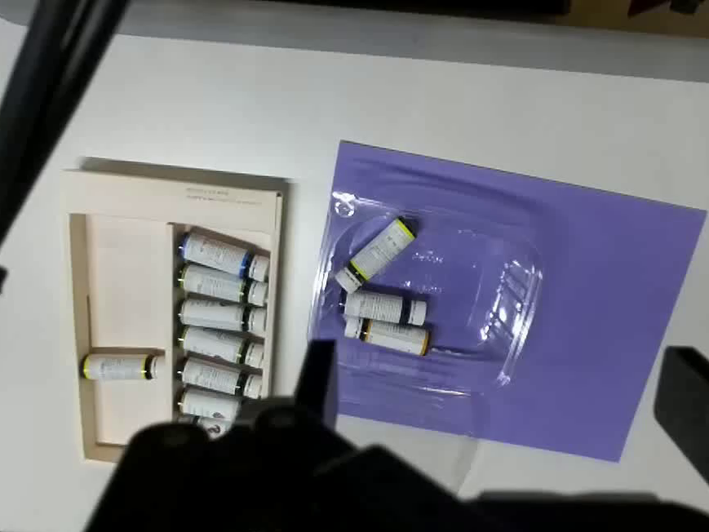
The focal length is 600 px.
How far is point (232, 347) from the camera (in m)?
0.553
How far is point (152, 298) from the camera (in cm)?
55.5
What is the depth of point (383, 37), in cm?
49.1
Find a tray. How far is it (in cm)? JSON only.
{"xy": [173, 197], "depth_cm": 50.3}
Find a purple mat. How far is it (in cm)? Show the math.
Position in the image: (607, 270)
Endpoints: (473, 435), (523, 176)
Size in pixels = sqrt((523 - 473)^2 + (435 - 176)^2) = 264 px
Real size ≈ 25.9 cm
Distance from the camera = focal length * real size / size in pixels = 600 * 25.9 / 264 = 58.9 cm
